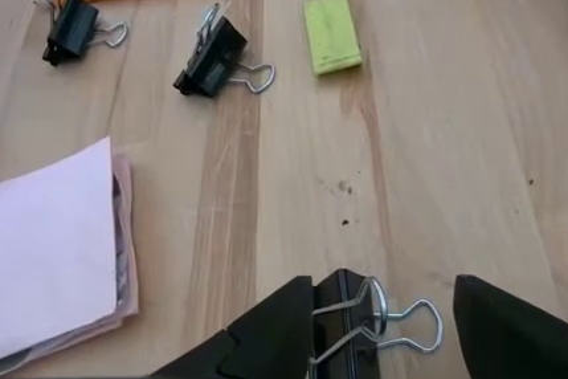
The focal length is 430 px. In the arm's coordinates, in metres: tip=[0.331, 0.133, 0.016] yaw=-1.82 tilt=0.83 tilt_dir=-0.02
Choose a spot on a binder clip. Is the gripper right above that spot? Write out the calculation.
Binder clip: pixel (350, 329)
Spot straight below the gripper: (396, 317)
Gap right in the image: about -0.014 m
Gap up in the image: about -0.005 m
Image right, in the arm's axes = (cos(yaw), sin(yaw)) = (cos(-1.82), sin(-1.82)) = (-0.247, -0.969)
Image up, in the arm's axes = (-sin(yaw), cos(yaw)) = (0.969, -0.247)
Move = gap right * image right + gap up * image up = -0.014 * (-0.247, -0.969) + (-0.005) * (0.969, -0.247) = (-0.001, 0.015) m
Target = tip + move = (0.331, 0.133) + (-0.001, 0.015) = (0.330, 0.148) m
Length of the move = sqrt((-0.001)^2 + 0.015^2) = 0.015 m
Lined up (within 0.02 m)? 0.015 < 0.02, so yes
